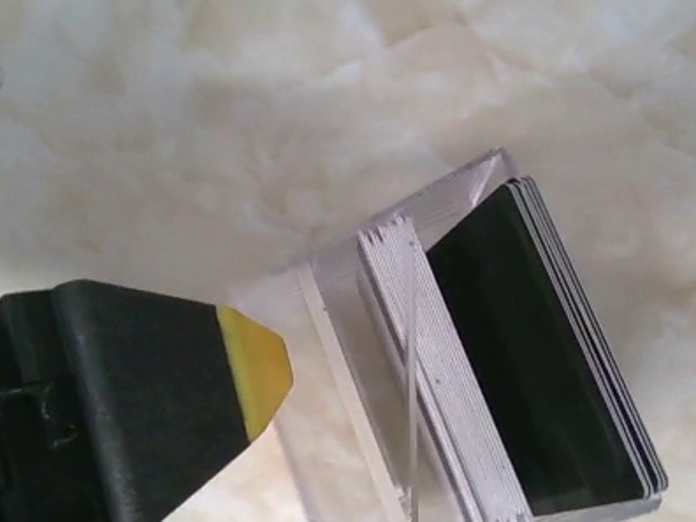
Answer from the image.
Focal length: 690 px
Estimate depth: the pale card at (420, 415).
18.2 cm
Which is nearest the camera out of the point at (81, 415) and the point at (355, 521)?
the point at (81, 415)
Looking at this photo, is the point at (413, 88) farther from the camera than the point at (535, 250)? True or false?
true
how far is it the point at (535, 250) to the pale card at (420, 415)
5.3 cm
